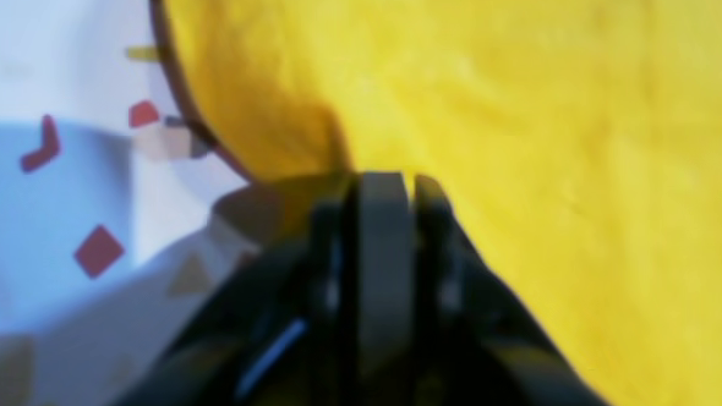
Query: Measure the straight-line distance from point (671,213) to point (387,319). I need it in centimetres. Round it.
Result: 9 centimetres
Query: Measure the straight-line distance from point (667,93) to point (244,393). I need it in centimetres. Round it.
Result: 13 centimetres
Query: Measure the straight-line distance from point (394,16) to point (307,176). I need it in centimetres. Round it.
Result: 4 centimetres
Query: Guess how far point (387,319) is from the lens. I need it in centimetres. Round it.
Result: About 9 centimetres from the camera.
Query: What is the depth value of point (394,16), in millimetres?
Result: Estimated at 144 millimetres.
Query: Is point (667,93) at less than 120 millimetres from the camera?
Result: no
